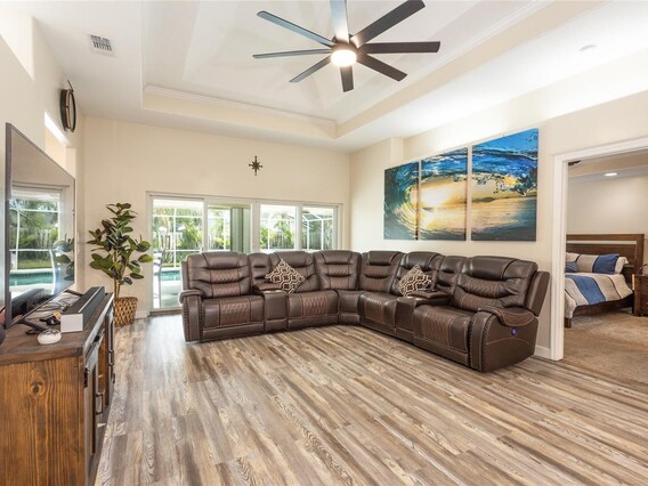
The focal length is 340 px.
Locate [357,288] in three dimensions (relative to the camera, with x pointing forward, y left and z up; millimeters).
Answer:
(5354, -529, -703)

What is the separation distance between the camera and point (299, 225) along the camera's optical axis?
6.68 meters

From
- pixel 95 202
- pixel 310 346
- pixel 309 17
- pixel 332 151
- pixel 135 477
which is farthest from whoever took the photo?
pixel 332 151

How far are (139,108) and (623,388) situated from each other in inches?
239

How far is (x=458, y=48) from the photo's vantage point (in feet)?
11.6

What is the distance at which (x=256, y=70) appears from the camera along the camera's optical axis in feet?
14.1

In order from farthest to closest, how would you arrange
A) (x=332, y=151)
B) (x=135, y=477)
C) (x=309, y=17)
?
(x=332, y=151) > (x=309, y=17) > (x=135, y=477)

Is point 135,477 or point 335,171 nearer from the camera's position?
point 135,477

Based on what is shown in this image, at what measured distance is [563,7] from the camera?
2.65 metres

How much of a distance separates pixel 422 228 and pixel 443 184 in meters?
0.75

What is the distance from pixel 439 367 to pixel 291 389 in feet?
4.74

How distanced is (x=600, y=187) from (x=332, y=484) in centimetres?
741

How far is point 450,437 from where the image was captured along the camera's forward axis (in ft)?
7.00

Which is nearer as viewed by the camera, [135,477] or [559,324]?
[135,477]

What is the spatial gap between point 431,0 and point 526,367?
3481 mm

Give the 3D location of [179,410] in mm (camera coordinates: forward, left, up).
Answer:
(2476, 1032, -1198)

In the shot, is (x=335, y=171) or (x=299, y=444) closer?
(x=299, y=444)

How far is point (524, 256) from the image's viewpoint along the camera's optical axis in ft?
12.7

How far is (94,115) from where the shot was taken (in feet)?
16.1

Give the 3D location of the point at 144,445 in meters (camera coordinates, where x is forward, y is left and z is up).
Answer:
(2.06, 1.07, -1.21)

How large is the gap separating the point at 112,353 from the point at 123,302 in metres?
2.55

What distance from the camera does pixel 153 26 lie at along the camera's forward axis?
3.34 m

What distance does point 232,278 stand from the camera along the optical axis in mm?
4705
